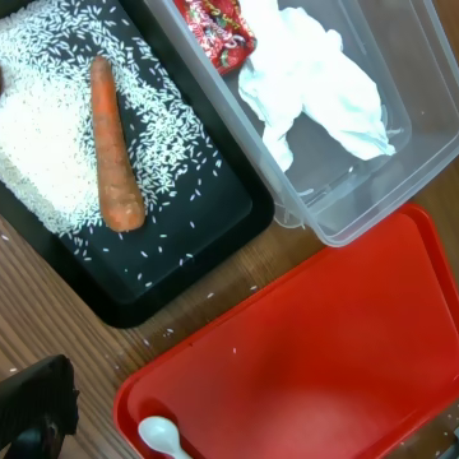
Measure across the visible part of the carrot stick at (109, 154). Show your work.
Actual size ≈ 13.0 cm
Opposite edges: (90, 76), (128, 230)
Size in pixels = √((128 − 90)² + (230 − 76)²) = 159 px
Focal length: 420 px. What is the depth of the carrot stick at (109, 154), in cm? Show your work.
Distance = focal length × actual size ÷ size in pixels = 420 × 13.0 ÷ 159 = 34.3 cm
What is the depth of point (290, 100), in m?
0.381
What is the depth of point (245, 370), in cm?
45.6
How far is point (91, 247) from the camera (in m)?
0.375
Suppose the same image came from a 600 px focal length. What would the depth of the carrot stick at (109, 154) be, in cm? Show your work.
Distance = focal length × actual size ÷ size in pixels = 600 × 13.0 ÷ 159 = 49.1 cm
